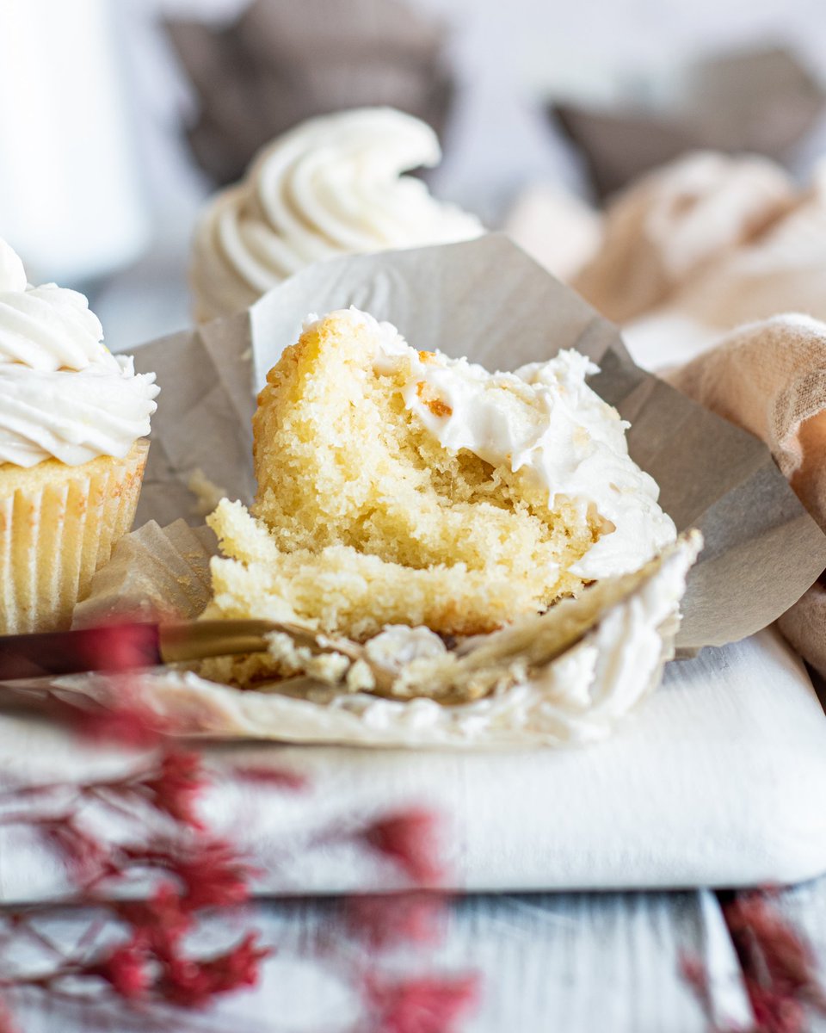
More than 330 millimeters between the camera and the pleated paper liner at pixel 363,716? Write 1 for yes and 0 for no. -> 0
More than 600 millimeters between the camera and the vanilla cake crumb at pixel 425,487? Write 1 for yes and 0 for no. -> 0
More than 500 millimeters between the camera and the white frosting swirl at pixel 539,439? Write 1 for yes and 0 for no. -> 0
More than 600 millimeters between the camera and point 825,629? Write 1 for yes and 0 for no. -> 0
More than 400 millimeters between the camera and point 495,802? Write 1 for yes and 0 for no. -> 0
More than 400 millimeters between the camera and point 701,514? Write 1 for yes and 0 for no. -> 0
